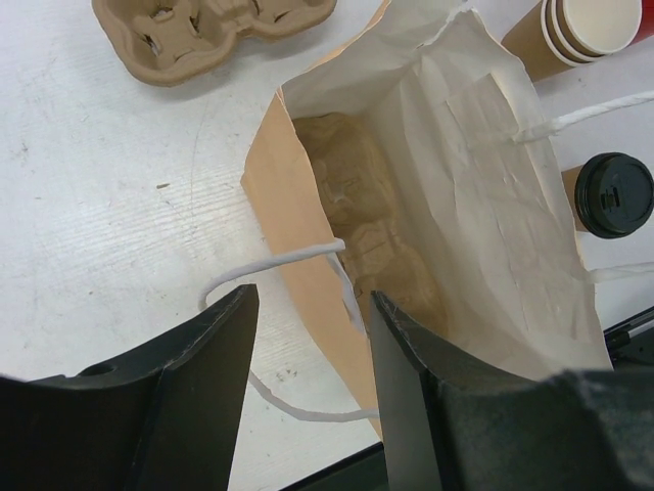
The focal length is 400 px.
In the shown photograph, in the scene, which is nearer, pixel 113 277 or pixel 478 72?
pixel 478 72

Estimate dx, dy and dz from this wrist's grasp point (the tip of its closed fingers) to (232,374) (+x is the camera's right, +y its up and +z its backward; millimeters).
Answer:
(-21, -18, 36)

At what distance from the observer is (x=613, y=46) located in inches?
14.67

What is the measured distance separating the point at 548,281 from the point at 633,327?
17.48 inches

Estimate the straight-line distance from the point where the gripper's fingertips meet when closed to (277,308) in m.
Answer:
0.285

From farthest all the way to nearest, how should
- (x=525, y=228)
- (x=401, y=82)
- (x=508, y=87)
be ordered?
1. (x=401, y=82)
2. (x=525, y=228)
3. (x=508, y=87)

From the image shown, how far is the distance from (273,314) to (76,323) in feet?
0.623

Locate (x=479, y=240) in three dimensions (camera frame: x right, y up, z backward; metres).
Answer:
(0.098, 0.006, -0.253)

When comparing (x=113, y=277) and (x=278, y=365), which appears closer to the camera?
(x=113, y=277)

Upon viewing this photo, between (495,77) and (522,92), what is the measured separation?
16 mm

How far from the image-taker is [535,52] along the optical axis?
1.354ft

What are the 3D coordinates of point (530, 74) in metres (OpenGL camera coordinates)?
(0.231, 0.197, -0.447)

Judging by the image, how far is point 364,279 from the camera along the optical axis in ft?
0.980

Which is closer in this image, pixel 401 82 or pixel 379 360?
pixel 379 360

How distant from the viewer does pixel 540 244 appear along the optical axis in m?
0.209

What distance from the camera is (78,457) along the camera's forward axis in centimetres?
5.0

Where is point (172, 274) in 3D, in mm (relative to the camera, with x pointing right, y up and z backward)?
(-153, -25, -402)

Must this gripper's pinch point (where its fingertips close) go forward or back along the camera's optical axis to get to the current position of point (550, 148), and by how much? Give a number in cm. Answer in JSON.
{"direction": "forward", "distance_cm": 3.3}

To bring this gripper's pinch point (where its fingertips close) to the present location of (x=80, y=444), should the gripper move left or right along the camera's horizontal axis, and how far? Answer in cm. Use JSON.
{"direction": "left", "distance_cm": 2.6}

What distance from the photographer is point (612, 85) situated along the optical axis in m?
0.518

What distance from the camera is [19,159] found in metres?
0.368

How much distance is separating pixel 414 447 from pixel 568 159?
545 millimetres

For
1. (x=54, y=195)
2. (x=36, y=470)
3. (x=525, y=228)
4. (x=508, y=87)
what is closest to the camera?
(x=36, y=470)

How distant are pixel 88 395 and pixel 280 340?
0.391 m

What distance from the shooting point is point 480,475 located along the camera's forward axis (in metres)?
0.051

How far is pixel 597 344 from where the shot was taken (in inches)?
7.87

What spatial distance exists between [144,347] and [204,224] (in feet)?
1.090
